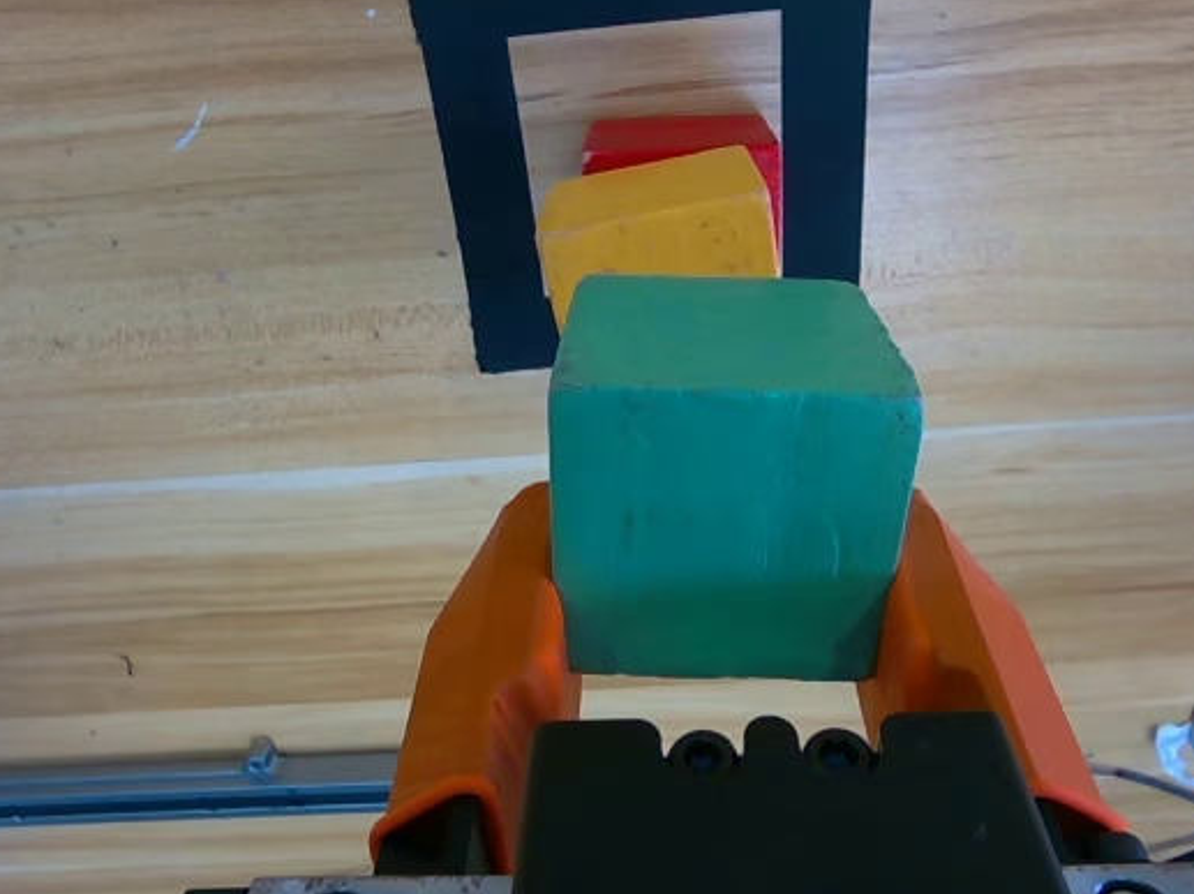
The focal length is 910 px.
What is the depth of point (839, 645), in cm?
11.1
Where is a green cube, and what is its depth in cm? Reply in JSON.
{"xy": [730, 474], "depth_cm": 10.0}
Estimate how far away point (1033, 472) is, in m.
0.262
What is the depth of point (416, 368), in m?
0.247
